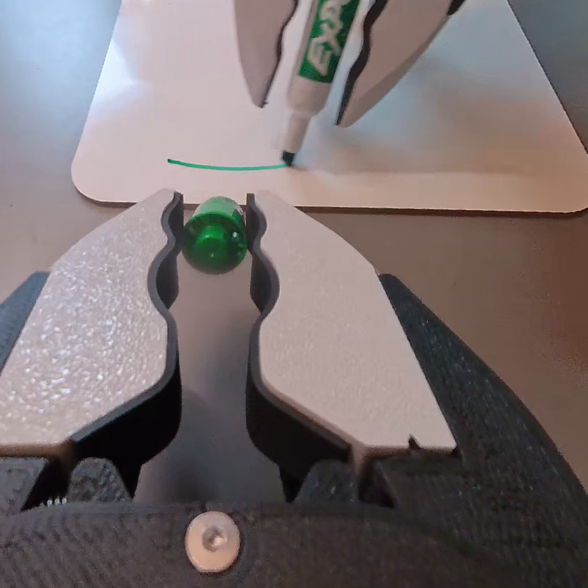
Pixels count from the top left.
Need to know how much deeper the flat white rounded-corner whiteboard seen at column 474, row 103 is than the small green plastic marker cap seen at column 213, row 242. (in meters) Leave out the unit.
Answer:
0.116
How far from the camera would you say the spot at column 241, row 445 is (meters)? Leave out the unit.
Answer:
0.154
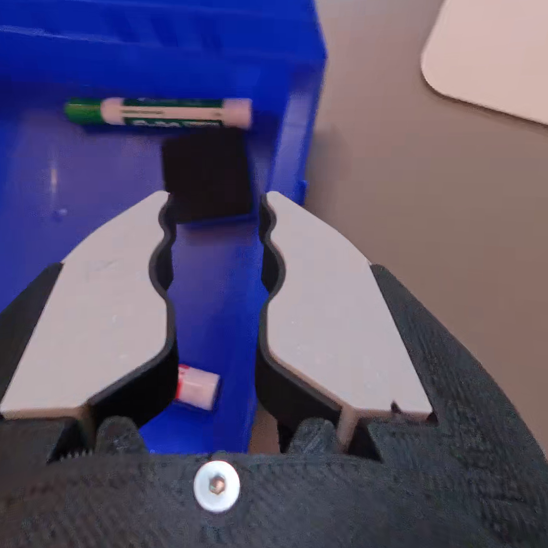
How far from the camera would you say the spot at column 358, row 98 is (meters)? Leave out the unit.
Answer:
0.229
